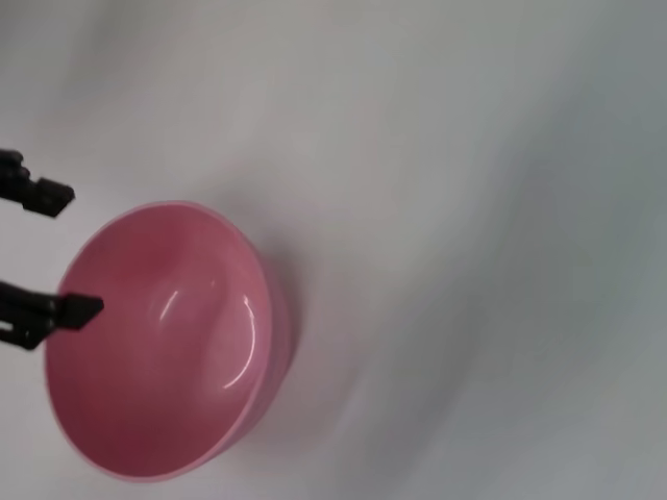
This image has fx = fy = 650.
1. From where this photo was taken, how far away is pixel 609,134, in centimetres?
13.3 cm
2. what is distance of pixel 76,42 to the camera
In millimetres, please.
192 mm
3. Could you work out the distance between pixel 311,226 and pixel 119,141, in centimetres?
6.5 cm
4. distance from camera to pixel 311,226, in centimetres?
15.3 cm
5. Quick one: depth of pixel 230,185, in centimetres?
16.4 cm
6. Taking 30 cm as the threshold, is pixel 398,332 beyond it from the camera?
nope
